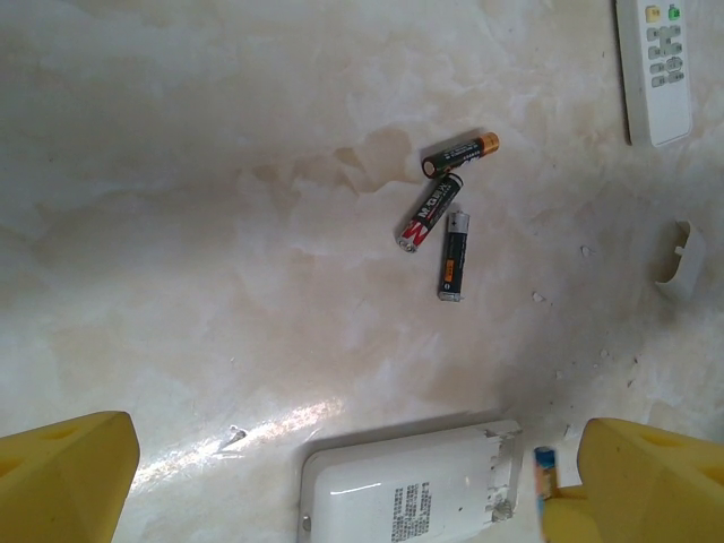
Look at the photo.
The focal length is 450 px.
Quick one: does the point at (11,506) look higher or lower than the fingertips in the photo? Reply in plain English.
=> In the photo, the point at (11,506) appears lower than the fingertips.
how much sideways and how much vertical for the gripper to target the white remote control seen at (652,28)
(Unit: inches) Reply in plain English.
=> The planar move that aligns the end effector with the white remote control seen at (652,28) is 7 in to the right and 3 in up.
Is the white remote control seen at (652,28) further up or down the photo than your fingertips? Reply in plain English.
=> In the photo, the white remote control seen at (652,28) appears further up.
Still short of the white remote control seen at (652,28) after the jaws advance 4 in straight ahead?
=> yes
